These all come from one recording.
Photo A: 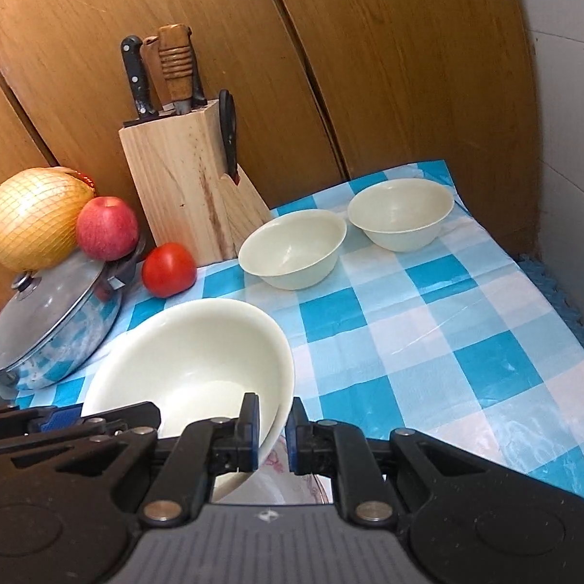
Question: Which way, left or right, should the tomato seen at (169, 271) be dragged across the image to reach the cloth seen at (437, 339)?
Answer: Right.

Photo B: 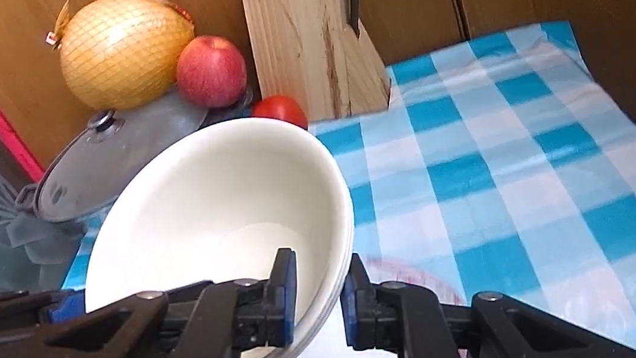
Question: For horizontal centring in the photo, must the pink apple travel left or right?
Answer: Right.

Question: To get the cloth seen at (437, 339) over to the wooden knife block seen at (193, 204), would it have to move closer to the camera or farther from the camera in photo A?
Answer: Farther.

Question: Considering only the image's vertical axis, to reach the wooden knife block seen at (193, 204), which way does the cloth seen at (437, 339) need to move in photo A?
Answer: Up.

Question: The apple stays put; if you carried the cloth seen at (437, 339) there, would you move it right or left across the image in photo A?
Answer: Left.

